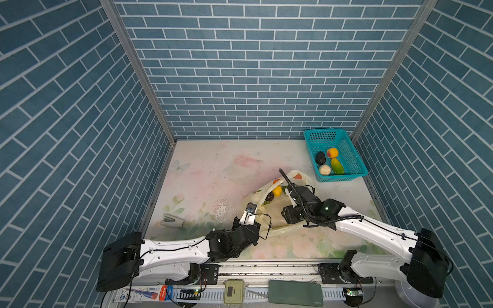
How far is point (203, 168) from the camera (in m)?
1.097
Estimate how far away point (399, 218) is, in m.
0.878
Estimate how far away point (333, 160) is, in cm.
109.4
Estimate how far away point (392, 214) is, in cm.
92.7
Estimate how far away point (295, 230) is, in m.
0.738
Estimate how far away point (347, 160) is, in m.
1.100
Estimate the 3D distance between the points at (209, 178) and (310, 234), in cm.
59.6
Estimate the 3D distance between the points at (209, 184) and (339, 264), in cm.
70.4
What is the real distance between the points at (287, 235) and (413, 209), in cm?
54.5
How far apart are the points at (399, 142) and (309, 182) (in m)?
0.482
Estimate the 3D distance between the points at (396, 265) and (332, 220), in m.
0.187
